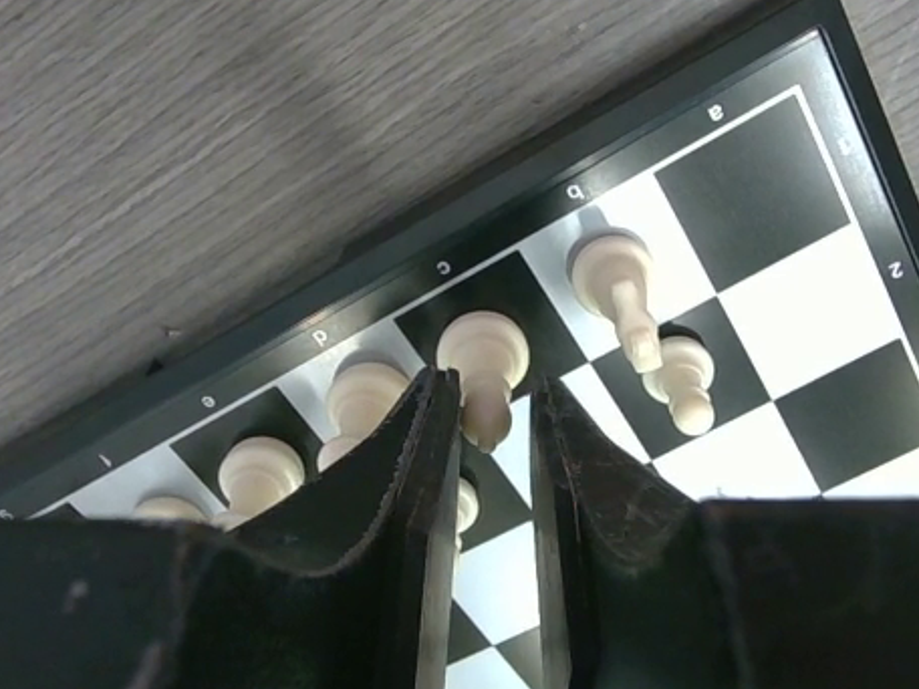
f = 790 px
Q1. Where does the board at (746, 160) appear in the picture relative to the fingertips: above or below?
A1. above

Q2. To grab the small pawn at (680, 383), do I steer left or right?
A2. right

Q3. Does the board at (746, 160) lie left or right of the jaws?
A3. right

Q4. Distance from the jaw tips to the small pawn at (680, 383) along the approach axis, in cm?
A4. 1.0 cm

